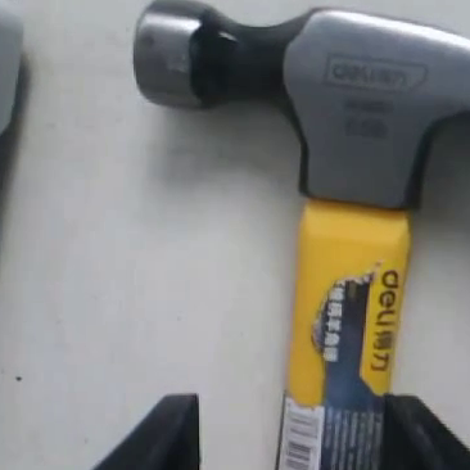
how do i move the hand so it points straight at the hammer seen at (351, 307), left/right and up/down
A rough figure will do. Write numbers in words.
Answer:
Right: one centimetre; up: two centimetres
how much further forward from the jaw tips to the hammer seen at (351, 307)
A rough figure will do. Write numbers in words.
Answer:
Two centimetres
